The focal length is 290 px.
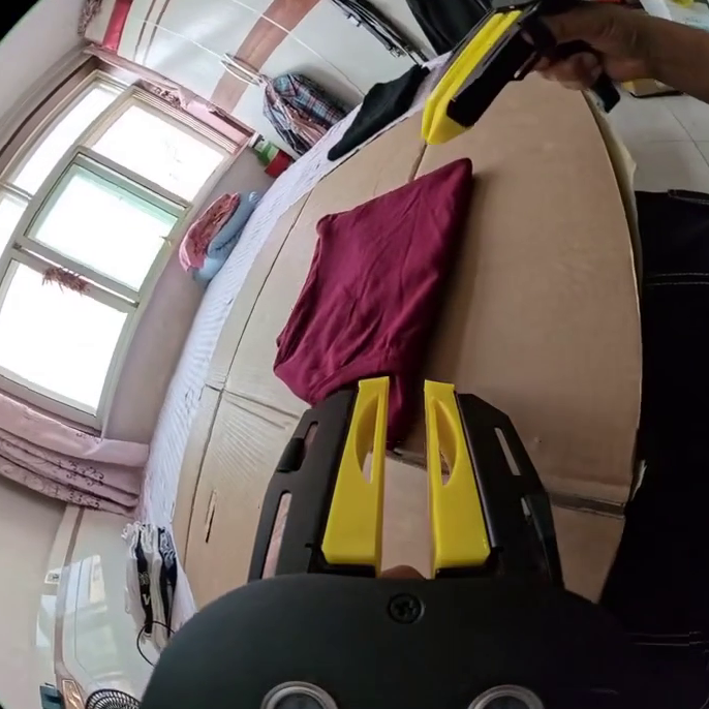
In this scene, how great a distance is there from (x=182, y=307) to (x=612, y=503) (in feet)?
9.137

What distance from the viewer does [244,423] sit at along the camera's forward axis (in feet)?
1.782

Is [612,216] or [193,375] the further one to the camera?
[193,375]

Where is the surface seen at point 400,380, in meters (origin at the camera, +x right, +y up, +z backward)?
(0.039, -0.022, -0.249)

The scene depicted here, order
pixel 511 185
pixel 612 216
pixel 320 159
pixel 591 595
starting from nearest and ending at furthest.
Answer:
pixel 591 595 < pixel 612 216 < pixel 511 185 < pixel 320 159

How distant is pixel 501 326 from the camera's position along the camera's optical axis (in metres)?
0.212

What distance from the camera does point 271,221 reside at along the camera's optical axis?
4.453 ft

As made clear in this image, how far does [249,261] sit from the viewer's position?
1.322 meters

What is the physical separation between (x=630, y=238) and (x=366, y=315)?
0.261 meters

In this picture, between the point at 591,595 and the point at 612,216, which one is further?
the point at 612,216

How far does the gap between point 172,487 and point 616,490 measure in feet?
4.665

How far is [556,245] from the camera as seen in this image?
0.653 ft

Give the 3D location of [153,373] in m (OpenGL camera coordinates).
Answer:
(-1.710, -0.120, -2.182)

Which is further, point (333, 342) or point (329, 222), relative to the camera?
point (329, 222)

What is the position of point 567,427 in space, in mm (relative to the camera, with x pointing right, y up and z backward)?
(133, -44, -147)

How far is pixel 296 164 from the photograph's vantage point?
5.447 feet

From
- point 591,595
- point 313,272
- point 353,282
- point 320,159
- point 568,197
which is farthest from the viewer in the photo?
point 320,159

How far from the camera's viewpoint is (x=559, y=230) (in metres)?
0.201

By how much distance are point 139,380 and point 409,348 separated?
2.643 meters

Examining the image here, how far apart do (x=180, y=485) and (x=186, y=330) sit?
1800mm

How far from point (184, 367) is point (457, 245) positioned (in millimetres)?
1928

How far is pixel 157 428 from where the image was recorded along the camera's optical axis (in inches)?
78.35

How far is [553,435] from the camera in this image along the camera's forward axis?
0.499ft
